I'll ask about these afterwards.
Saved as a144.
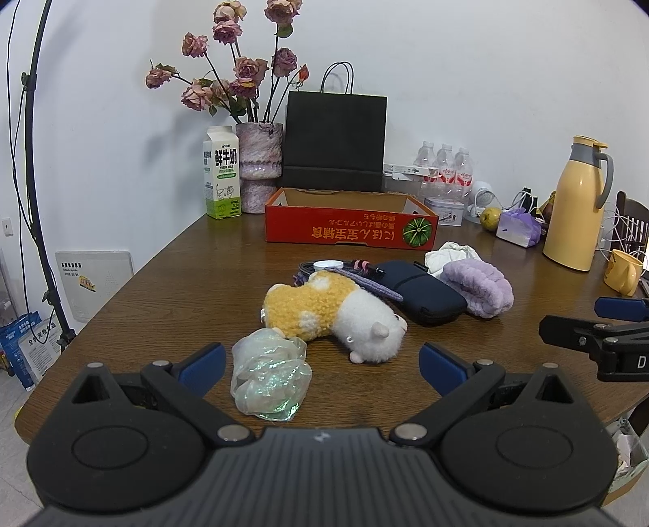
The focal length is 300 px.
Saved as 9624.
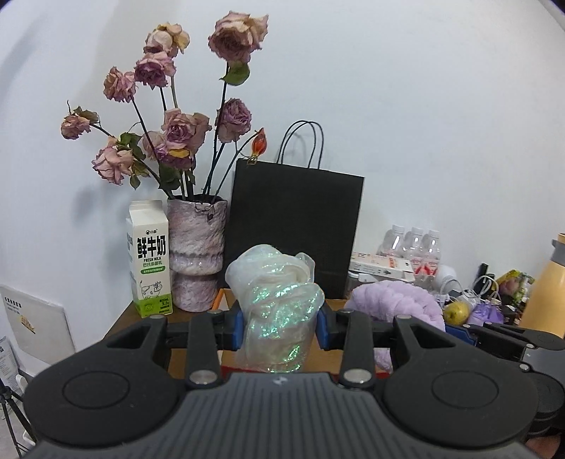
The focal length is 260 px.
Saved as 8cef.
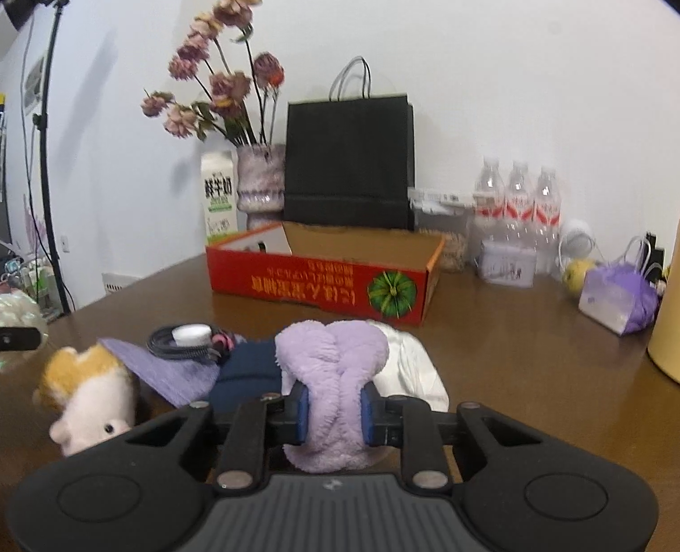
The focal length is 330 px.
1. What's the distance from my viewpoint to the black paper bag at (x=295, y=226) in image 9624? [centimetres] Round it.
51cm
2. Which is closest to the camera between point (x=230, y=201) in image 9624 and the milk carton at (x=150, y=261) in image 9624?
the milk carton at (x=150, y=261) in image 9624
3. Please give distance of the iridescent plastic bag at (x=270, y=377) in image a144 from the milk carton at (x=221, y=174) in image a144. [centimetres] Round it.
61cm
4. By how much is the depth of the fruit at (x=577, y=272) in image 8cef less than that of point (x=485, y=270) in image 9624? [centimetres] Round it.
24cm
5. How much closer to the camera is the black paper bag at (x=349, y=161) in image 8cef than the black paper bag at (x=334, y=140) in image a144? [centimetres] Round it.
11cm
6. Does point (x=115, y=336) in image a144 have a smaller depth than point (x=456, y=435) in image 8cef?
no
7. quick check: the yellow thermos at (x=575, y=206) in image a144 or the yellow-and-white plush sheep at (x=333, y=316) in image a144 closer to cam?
the yellow-and-white plush sheep
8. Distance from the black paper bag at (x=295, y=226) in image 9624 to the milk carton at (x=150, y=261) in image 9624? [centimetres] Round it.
29cm
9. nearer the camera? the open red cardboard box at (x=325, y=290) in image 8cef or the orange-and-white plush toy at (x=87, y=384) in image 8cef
the orange-and-white plush toy
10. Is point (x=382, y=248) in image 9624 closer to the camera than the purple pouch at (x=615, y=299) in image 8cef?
no
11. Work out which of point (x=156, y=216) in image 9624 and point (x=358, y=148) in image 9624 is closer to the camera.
point (x=156, y=216) in image 9624
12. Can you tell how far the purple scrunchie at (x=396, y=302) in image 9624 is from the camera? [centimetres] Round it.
18cm
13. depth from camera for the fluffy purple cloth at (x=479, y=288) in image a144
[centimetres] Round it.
33cm
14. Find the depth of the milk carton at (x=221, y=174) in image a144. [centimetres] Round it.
68cm
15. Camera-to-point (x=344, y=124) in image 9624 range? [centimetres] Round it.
58cm
